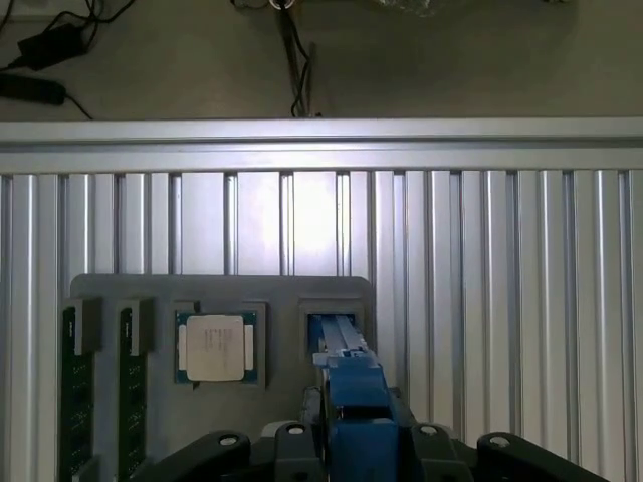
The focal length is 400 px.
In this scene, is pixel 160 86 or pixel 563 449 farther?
pixel 160 86

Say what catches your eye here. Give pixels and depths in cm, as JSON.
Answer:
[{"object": "small square CPU chip", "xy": [215, 348], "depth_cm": 25.4}]

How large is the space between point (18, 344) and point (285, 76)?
1034 mm

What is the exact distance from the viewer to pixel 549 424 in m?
0.273

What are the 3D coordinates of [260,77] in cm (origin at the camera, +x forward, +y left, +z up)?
(113.9, 17.4, 48.6)

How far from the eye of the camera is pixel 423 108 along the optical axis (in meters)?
1.123

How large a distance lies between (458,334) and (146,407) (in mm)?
220

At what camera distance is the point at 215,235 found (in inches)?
10.89

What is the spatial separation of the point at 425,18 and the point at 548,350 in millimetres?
1142

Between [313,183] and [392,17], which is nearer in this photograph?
[313,183]

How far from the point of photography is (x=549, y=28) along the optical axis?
3.735ft

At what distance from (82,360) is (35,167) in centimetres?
14.1

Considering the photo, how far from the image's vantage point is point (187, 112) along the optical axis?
1134 millimetres

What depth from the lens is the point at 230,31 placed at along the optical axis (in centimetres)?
114.3

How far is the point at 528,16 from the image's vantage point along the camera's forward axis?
1141 millimetres

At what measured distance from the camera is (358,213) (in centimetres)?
27.8

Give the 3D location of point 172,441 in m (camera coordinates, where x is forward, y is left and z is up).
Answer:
(0.266, 0.101, -0.133)

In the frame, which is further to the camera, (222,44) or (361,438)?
(222,44)
